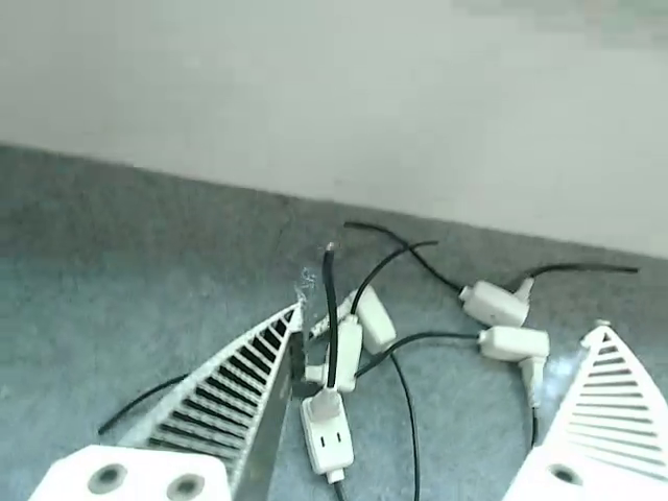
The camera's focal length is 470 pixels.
1. what is distance of the point at (x=485, y=334) to the camera
Answer in inches. Number only.
15.8
2. How far is the point at (x=543, y=143) from me, looking through this camera (inches)? Number only.
15.4
3. Looking at this photo, would you say the point at (x=264, y=168) is nearer to the camera than the point at (x=297, y=419)?
no
4. Which is closer to where the photo was taken from, the point at (x=223, y=55) or the point at (x=451, y=284)?
point at (x=223, y=55)
5. Give me the depth of the point at (x=9, y=62). Answer in inches. Number only.
14.1
6. If you stretched a string from the point at (x=485, y=334) straight to the point at (x=543, y=143), how long would it be (inches)? Number only.
6.5
